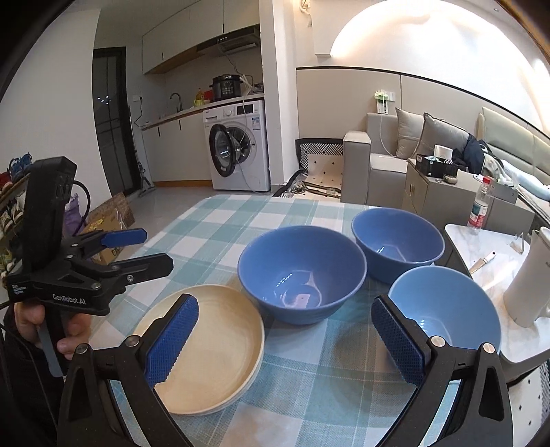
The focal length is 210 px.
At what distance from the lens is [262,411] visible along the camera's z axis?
176 millimetres

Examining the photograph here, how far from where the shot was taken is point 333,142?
193.1cm

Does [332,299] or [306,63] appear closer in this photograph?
[332,299]

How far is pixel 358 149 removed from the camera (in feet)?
4.004

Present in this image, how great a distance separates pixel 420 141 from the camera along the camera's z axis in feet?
4.078

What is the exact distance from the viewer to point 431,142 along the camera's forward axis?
3.775ft

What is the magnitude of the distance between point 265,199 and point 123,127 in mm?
2537

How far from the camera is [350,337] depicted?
25.5cm

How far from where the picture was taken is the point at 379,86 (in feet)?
4.757

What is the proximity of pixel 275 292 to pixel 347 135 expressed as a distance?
59.72 inches

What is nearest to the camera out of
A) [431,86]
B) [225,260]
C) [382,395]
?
[382,395]

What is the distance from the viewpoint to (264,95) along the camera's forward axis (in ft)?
4.617

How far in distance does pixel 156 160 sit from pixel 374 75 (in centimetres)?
266.8

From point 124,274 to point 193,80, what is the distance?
284.8cm

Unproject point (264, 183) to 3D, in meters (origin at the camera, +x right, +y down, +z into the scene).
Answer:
(-0.184, -0.478, 1.825)

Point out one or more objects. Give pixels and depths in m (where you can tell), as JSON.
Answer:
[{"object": "water bottle", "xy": [481, 203]}, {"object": "marble side table", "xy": [498, 272]}, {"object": "cream plate", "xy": [206, 347], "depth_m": 0.240}, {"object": "small knife", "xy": [483, 261]}, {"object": "large dark blue bowl", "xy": [303, 272], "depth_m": 0.338}, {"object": "checked tablecloth", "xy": [309, 385], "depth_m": 0.203}]

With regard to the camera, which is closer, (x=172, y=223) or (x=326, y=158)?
(x=172, y=223)

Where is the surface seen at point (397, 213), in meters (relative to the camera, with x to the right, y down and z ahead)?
(0.221, -0.048, 0.370)
